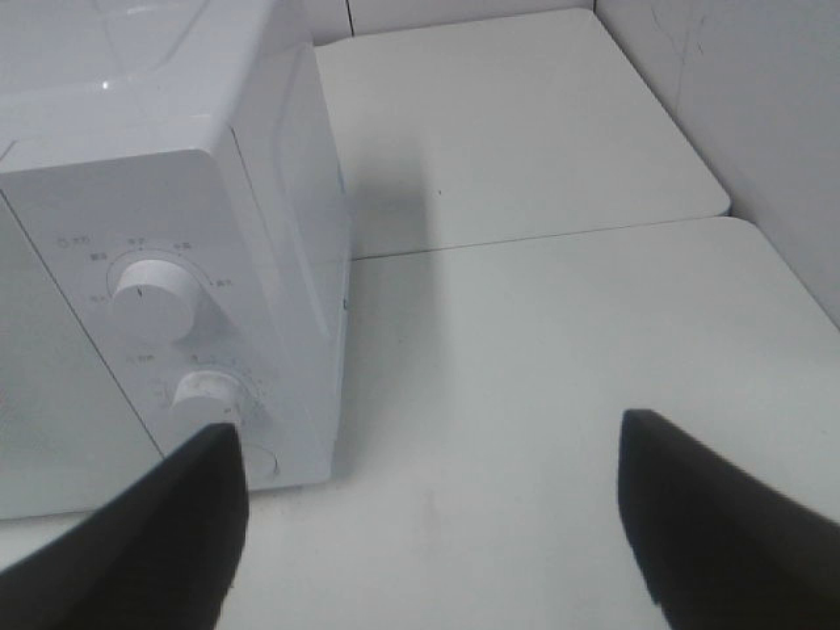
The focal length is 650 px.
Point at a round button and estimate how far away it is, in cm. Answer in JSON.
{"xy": [155, 298], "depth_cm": 28.4}
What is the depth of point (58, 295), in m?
0.302
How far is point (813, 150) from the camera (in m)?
0.472
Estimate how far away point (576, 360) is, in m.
0.479
